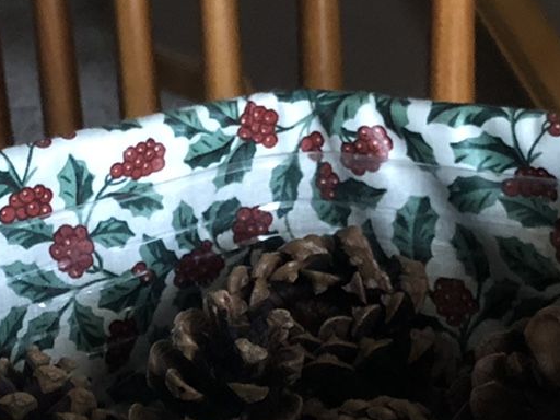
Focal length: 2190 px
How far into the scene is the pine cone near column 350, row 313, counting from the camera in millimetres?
621 millimetres.
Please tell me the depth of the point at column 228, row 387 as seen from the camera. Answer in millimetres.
611 millimetres.
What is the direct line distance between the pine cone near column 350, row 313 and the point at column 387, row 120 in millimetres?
55 millimetres.
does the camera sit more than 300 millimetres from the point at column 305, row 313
Yes.
